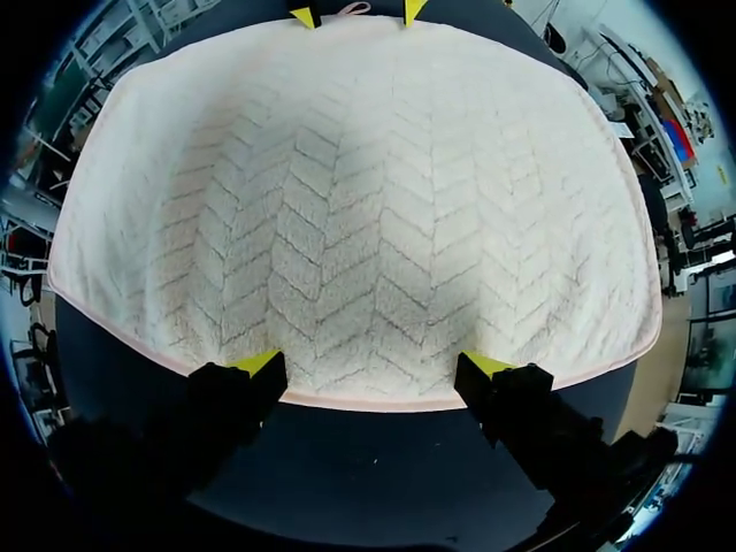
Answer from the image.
[request] What distance is pixel <546, 170> from the camera at? [centimetres]
[reply] 13.4
[request] Quick one: depth of pixel <455, 175>? [centimetres]
[reply] 12.9
[request] Tell me if pixel <426, 266> is nearer to the camera than 23 cm. (Y/N)
[reply] Y
[request] How much distance separates the camera from pixel <418, 376>? [centimetres]
[reply] 10.7
[request] Is pixel <324, 215> nearer than 20 cm to the camera or not? (Y/N)
[reply] Y
[request] Range to pixel <177, 311>? [centimetres]
[reply] 10.7
[request] How far into the scene is pixel <317, 309>, counting from the camera? [centimetres]
[reply] 11.1
[request] how far pixel <324, 215> from pixel <546, 170>
[centimetres]
[reply] 16.1
